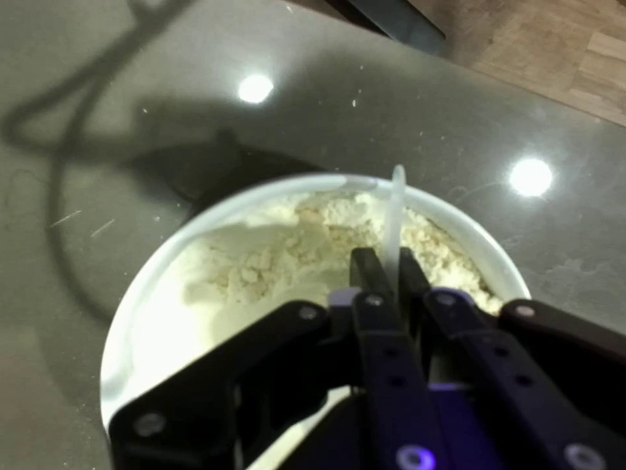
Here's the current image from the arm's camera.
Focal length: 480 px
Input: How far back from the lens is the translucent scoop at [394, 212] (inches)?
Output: 7 inches.
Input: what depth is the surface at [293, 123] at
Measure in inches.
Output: 9 inches.
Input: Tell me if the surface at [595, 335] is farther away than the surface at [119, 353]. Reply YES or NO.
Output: NO.
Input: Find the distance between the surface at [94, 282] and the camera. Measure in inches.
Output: 9 inches.
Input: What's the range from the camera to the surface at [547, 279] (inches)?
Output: 10 inches.
